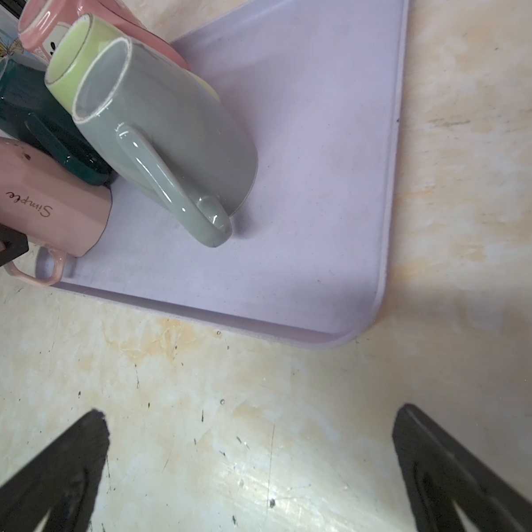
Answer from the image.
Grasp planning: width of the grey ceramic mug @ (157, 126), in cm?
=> It's about 6.9 centimetres across.
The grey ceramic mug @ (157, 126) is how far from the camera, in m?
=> Maybe 0.162 metres.
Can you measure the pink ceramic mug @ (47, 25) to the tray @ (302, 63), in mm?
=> Estimated: 202 millimetres.
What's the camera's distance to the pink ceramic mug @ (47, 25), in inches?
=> Around 9.2 inches.
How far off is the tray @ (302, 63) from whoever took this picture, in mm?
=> Roughly 233 millimetres.
